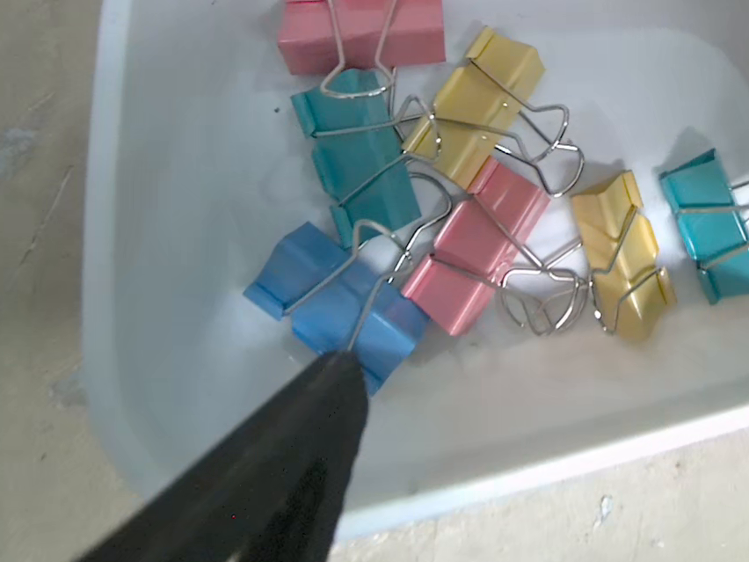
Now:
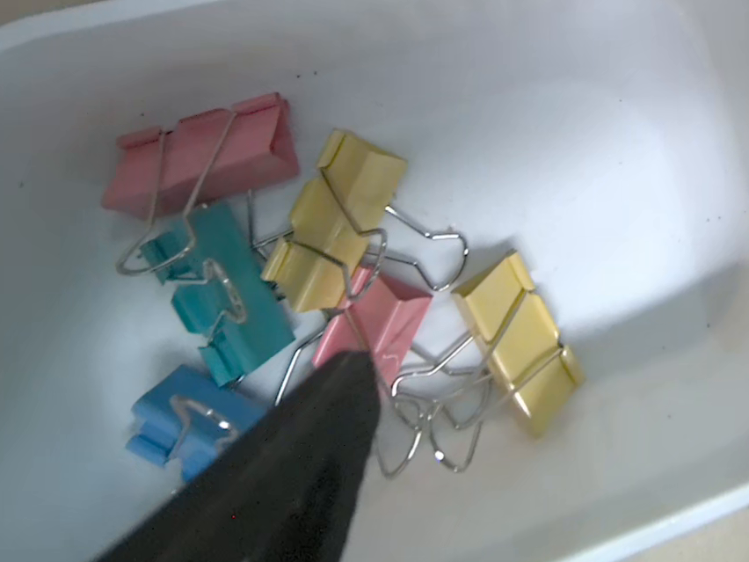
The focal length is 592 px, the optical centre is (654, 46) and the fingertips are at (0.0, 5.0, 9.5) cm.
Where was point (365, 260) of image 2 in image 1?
[493, 153]
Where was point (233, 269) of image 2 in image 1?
[378, 135]
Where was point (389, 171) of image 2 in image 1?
[534, 72]
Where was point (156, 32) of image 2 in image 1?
out of view
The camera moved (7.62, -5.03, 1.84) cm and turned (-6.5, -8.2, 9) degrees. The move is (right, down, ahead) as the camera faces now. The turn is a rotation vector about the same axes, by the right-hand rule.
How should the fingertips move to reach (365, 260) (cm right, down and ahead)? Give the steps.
In image 1: (493, 153)
Lens distortion: small
Corrected for the turn = (493, 153) rotated by (6.5, 8.2, -9) degrees = (595, 99)
Shift in x = 595 - 365 = 230 px
Pixels from centre = 595 - 654 = -59 px
Depth = (focal length · move right - pixels from centre · move ahead) / shift = (592 · 7.62 - (-59) · 1.84) / 230 = (4511.04 - (-108.56)) / 230 = 4619.6 / 230 = 20.1 cm
Right of the camera ≈ -9.8 cm
Down from the camera ≈ 6.8 cm
Offset = (right, down, depth) - fingertips = (-9.8, 6.8, 20.1) - (0.0, 5.0, 9.5) = (-9.8, 1.8, 10.6) cm
Is that point where the fingertips would close? no
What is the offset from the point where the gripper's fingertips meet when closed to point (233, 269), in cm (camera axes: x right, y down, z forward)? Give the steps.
In image 1: (378, 135)
Lens distortion: small
Corrected for the turn = (378, 135) rotated by (6.5, 8.2, -9) degrees = (489, 97)
Shift in x = 489 - 233 = 256 px
Pixels from centre = 489 - 654 = -165 px
Depth = (focal length · move right - pixels from centre · move ahead) / shift = (592 · 7.62 - (-165) · 1.84) / 256 = (4511.04 - (-303.6)) / 256 = 4814.64 / 256 = 18.8 cm
Right of the camera ≈ -13.4 cm
Down from the camera ≈ 6.7 cm
Offset = (right, down, depth) - fingertips = (-13.4, 6.7, 18.8) - (0.0, 5.0, 9.5) = (-13.4, 1.7, 9.3) cm
Is that point where the fingertips would close? no
